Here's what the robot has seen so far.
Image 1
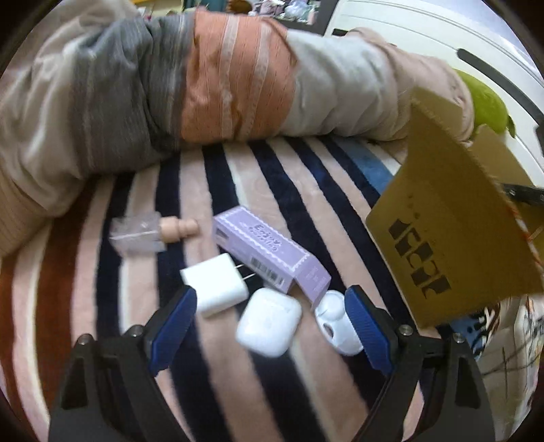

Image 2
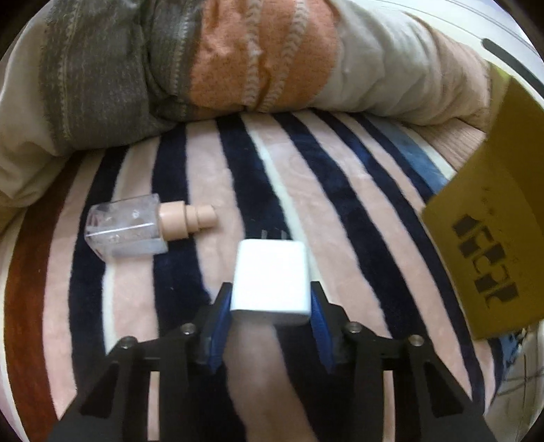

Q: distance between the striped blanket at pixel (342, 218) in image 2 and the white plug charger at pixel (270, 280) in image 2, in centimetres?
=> 8.8
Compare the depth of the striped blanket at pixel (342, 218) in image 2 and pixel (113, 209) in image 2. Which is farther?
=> striped blanket at pixel (342, 218) in image 2
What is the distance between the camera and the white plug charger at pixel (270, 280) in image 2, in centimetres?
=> 10.5
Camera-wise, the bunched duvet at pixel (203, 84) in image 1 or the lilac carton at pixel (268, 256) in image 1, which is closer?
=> lilac carton
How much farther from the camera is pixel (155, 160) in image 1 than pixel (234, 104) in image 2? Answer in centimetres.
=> 4.4
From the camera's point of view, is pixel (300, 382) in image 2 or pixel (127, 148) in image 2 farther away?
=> pixel (127, 148) in image 2
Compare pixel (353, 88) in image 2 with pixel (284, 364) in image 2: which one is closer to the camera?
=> pixel (284, 364) in image 2
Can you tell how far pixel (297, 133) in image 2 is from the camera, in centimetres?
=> 23.0
